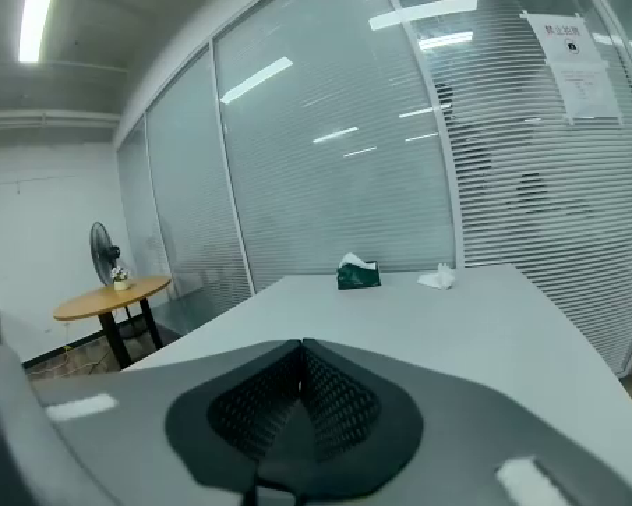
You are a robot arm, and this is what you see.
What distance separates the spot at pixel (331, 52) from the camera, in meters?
around 0.700 m
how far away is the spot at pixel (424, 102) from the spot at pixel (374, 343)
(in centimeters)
around 82.9 cm
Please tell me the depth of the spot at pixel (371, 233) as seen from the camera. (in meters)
around 0.866 m
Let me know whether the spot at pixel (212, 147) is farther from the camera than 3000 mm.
no
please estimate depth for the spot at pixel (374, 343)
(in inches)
around 17.3 in
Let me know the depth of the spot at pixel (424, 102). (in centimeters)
around 63.3 cm
